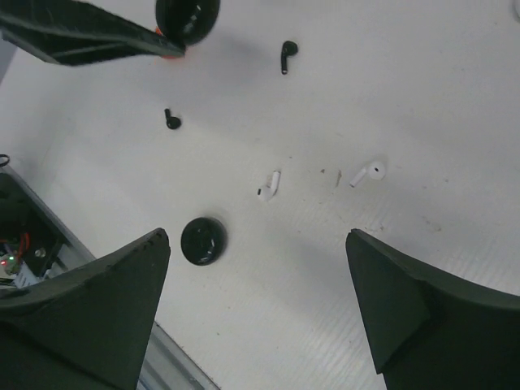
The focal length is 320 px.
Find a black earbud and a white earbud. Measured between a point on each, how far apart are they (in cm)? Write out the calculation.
Black earbud: at (289, 49), depth ~ 31.9 cm
White earbud: at (266, 192), depth ~ 30.5 cm
Difference across the image ~ 14.8 cm
Depth difference = 31.9 - 30.5 = 1.4 cm
Straight-line distance = sqrt(difference across the image**2 + depth difference**2) = sqrt(14.8**2 + 1.4**2) = 14.9 cm
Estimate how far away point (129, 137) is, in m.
0.41
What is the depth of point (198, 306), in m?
0.33
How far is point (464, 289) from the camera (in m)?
0.08
